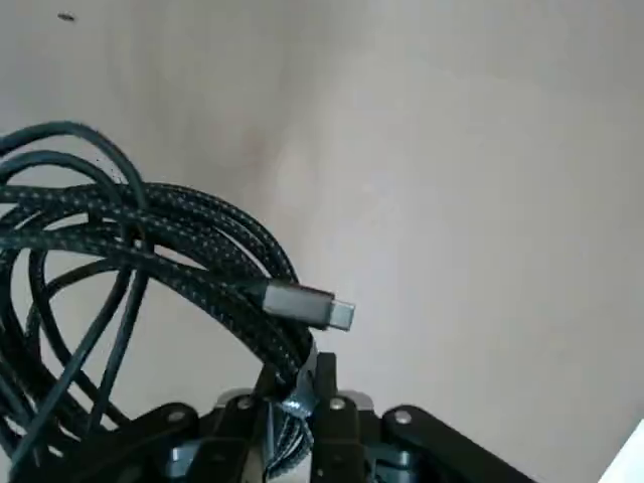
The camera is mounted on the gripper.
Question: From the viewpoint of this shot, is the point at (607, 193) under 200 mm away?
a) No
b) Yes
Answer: a) No

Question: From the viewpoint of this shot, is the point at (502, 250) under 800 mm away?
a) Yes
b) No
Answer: a) Yes

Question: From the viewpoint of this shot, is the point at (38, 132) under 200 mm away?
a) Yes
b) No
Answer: a) Yes

